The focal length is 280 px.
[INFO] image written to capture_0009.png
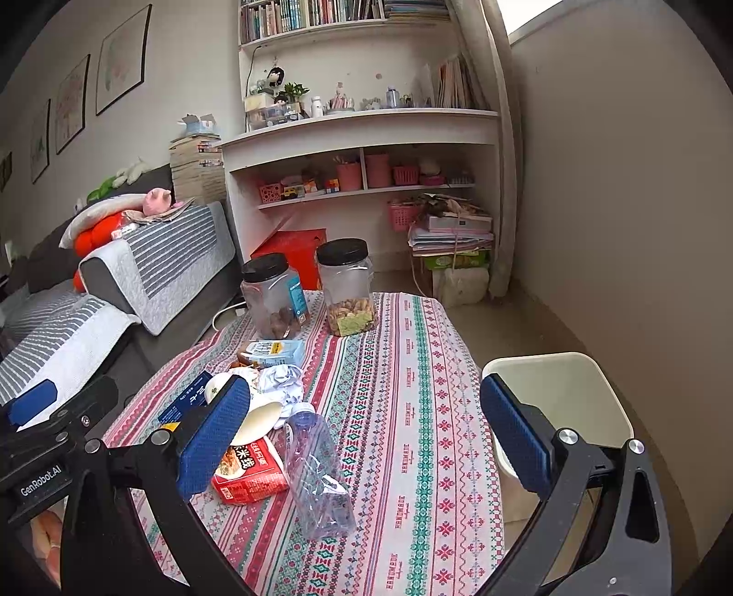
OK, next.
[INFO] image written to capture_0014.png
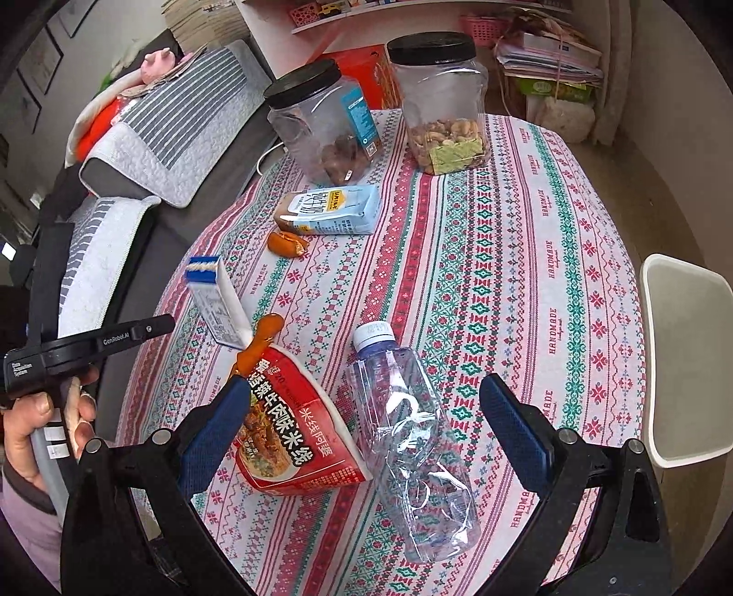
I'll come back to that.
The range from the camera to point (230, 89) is 66.2 centimeters.
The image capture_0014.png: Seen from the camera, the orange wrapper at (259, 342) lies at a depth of 26.1 centimeters.
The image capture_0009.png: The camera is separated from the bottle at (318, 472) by 26.2 centimeters.
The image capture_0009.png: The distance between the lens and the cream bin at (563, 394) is 41.7 centimeters.
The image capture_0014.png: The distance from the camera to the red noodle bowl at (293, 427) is 18.1 centimeters.
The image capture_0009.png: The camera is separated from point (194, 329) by 95.8 centimeters.
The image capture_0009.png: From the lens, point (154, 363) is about 70.8 centimeters away.
